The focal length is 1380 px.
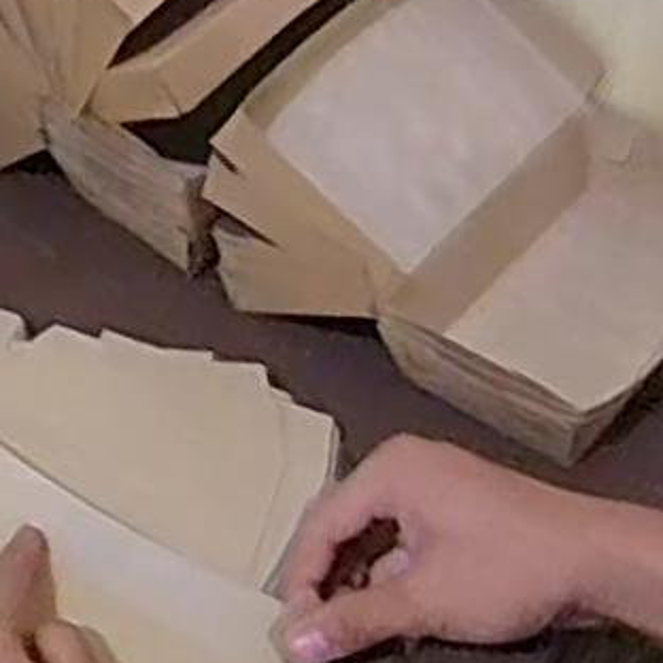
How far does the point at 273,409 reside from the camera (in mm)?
660

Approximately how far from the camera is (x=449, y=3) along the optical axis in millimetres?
715

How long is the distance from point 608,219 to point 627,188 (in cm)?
2.0

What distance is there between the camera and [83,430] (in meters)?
0.659

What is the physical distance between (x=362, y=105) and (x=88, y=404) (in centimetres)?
19.9

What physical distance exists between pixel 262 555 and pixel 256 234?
0.522 feet

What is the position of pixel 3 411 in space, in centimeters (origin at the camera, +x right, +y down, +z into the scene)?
(-15.8, 3.8, 67.1)

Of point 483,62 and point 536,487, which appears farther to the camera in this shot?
point 483,62

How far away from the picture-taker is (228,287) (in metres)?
0.717

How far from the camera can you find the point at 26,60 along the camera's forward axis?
72.2 cm

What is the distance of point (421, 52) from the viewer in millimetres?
702

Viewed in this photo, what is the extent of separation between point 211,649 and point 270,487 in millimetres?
82

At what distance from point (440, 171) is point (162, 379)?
6.73 inches

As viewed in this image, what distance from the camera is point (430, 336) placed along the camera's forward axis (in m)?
0.631

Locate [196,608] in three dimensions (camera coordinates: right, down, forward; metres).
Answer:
(-0.057, 0.115, 0.595)

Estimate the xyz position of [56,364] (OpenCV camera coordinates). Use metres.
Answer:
(-0.137, 0.016, 0.691)

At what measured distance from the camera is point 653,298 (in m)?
0.695

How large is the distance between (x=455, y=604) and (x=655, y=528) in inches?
3.13

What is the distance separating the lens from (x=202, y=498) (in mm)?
629

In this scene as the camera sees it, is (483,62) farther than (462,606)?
Yes
